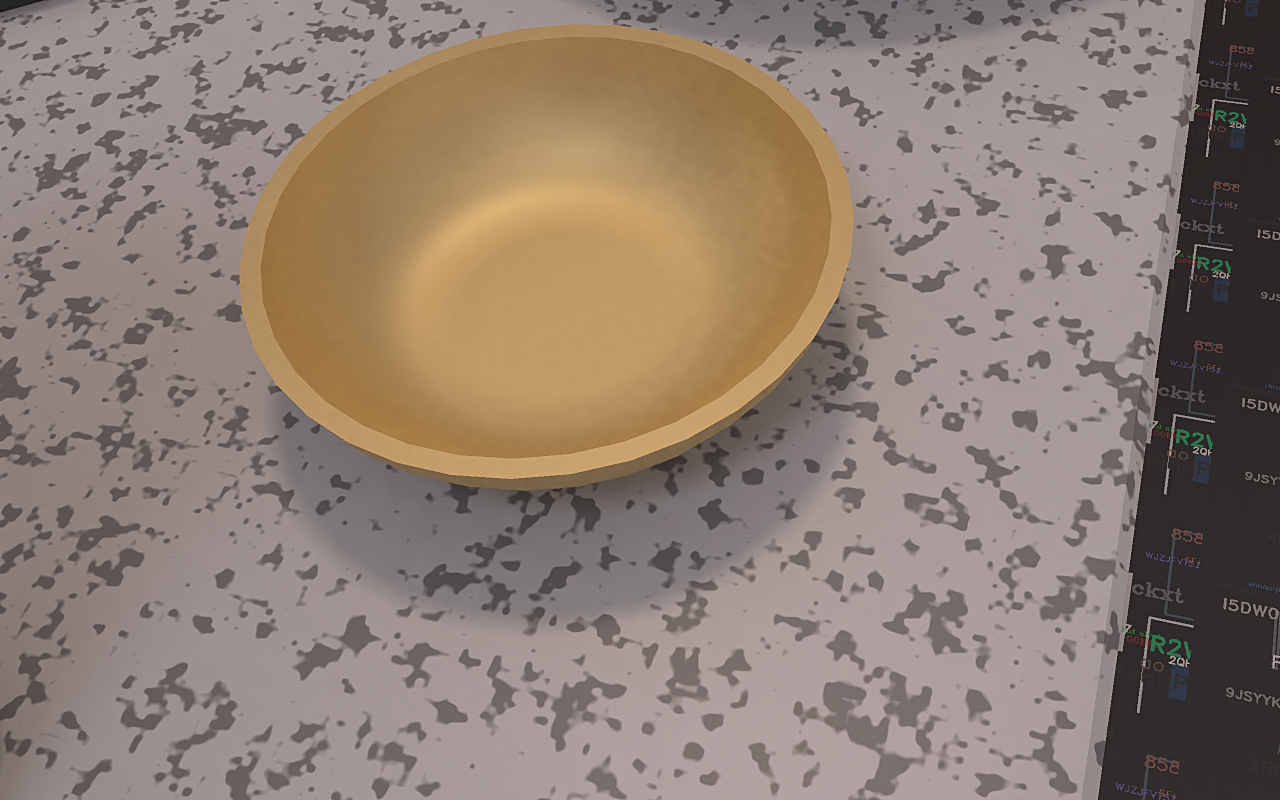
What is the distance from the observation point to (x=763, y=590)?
0.198 meters

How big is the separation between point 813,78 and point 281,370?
0.108 metres

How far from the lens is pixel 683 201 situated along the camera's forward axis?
234 millimetres

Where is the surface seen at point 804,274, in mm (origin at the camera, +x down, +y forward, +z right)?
(-17, 211, 23)

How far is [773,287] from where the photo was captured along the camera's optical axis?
21.7cm

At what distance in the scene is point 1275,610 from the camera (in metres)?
1.016

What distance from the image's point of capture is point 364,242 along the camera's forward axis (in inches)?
9.06

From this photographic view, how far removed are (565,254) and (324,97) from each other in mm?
63

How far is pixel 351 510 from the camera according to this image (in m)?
0.212

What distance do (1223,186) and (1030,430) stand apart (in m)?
1.141

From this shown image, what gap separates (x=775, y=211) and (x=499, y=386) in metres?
0.048

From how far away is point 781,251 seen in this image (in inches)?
8.62

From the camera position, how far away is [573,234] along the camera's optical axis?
0.769ft

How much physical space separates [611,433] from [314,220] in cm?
5.6

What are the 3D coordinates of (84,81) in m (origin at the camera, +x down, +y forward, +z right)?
(-0.058, 0.275, -0.101)

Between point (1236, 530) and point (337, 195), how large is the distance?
955mm

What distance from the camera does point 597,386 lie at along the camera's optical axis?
216 mm

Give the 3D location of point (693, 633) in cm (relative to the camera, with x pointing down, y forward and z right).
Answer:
(3.0, 19.5, 0.7)
